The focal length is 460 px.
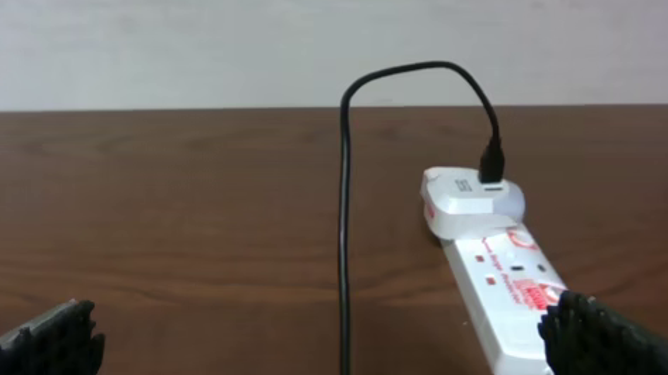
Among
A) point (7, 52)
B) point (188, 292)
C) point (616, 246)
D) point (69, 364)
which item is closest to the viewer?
point (69, 364)

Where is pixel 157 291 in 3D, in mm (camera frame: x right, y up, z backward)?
(-130, -76, -331)

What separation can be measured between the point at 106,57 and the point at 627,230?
59.9 centimetres

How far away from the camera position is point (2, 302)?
12.51 inches

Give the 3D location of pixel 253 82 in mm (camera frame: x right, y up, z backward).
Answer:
(-106, 138, -593)

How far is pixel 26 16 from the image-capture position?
0.532m

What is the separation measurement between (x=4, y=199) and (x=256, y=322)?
0.303m

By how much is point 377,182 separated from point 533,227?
5.68 inches

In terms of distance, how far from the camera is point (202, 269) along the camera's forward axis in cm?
35.1

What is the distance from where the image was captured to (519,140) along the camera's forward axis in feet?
1.760

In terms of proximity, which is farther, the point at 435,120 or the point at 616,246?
the point at 435,120

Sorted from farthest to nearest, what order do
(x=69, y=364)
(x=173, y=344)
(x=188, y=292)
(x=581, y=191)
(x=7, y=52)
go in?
(x=7, y=52) → (x=581, y=191) → (x=188, y=292) → (x=173, y=344) → (x=69, y=364)

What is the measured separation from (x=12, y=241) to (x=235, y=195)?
7.63 inches

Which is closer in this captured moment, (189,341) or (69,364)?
(69,364)

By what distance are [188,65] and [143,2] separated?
3.56 inches

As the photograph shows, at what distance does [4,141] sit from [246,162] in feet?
1.014

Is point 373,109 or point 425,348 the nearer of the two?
point 425,348

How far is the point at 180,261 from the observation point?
35.8cm

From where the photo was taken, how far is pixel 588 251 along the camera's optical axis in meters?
0.376

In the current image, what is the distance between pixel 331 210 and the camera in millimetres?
417

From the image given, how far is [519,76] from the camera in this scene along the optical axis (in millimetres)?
608

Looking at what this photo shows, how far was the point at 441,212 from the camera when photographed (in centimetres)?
33.6

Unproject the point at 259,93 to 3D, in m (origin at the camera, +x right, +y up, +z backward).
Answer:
(-0.100, 0.125, -0.602)
